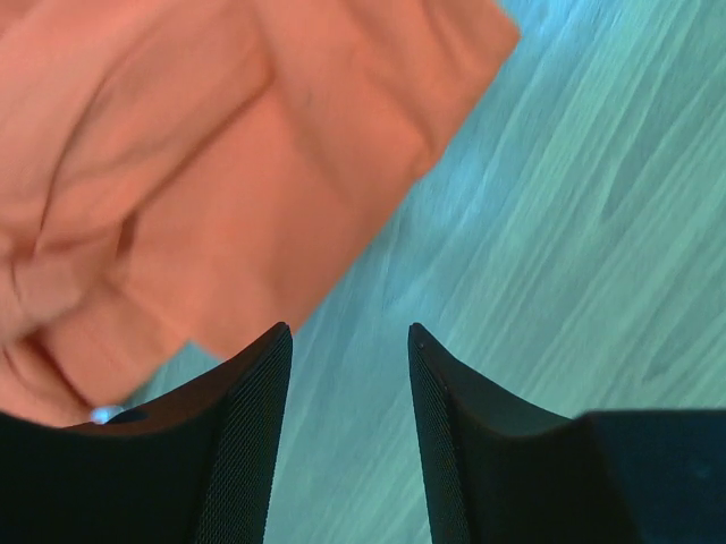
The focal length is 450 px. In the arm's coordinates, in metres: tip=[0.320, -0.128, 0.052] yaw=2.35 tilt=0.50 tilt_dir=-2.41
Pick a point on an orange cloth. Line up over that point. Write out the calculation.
Orange cloth: pixel (193, 171)
Going straight down, the gripper lands at: (349, 282)
Error right in the image ≈ -0.057 m
Error up in the image ≈ 0.046 m
Image right, in the arm's axes = (cos(yaw), sin(yaw)) = (cos(2.35), sin(2.35)) = (-0.703, 0.711)
Image up, in the arm's axes = (-sin(yaw), cos(yaw)) = (-0.711, -0.703)
Move = error right × image right + error up × image up = -0.057 × (-0.703, 0.711) + 0.046 × (-0.711, -0.703) = (0.007, -0.073) m
Goal = tip + move = (0.320, -0.128) + (0.007, -0.073) = (0.327, -0.201) m
Distance to move = √(0.007² + (-0.073)²) = 0.073 m
Lined up before moving (within 0.02 m)? 0.073 ≥ 0.02, so no
